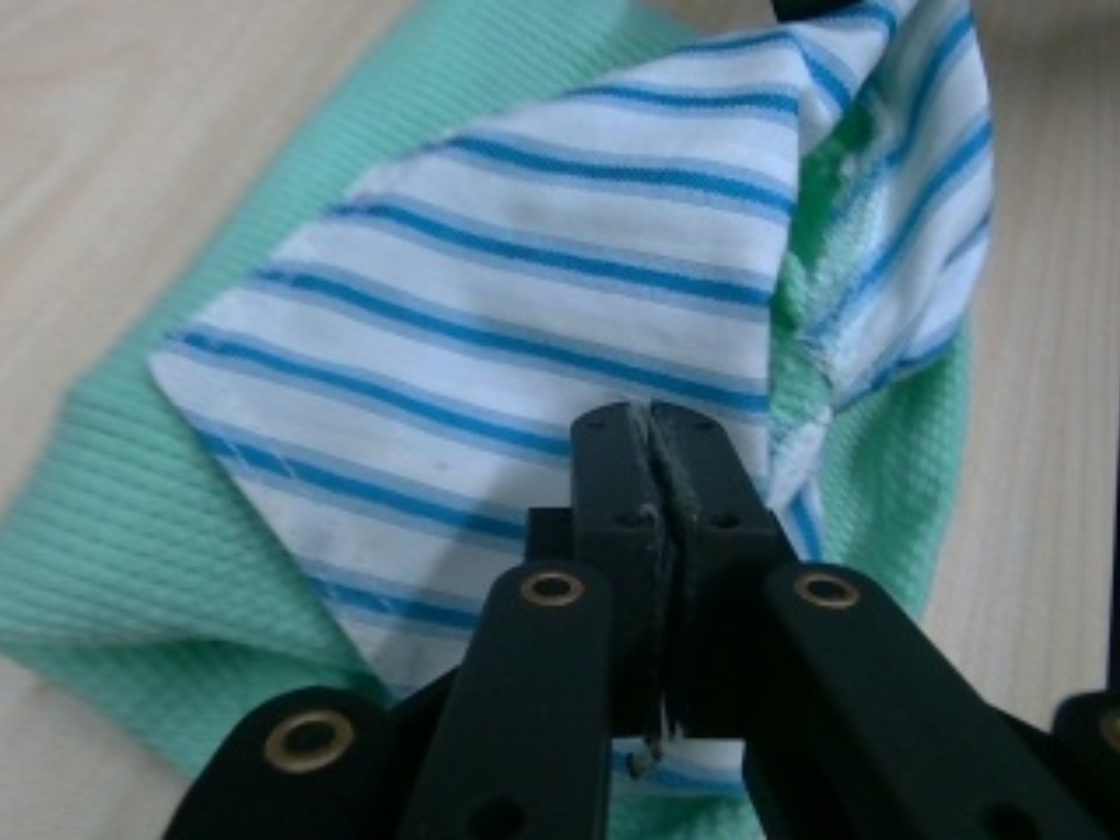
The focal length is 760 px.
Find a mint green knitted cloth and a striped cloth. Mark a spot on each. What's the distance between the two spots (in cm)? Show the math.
Mint green knitted cloth: pixel (127, 586), depth ≈ 11.1 cm
Striped cloth: pixel (575, 264), depth ≈ 12.6 cm
Offset across the image ≈ 8.3 cm
Depth offset = 12.6 - 11.1 = 1.5 cm
Total distance = √(offset across the image² + depth offset²) = √(8.3² + 1.5²) = 8.4 cm
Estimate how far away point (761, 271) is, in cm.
10.5
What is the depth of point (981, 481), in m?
0.161
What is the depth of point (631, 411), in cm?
10.2
